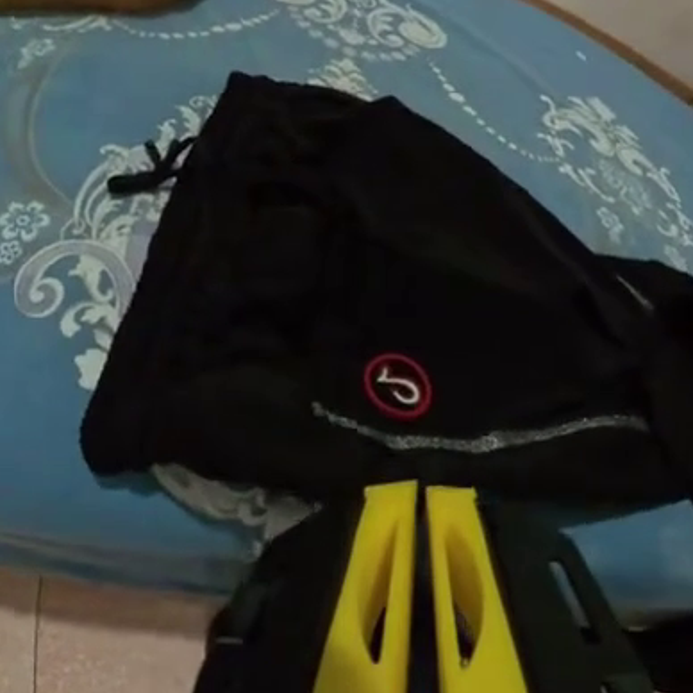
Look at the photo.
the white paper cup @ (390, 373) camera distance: Not in frame
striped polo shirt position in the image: Not visible
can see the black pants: YES
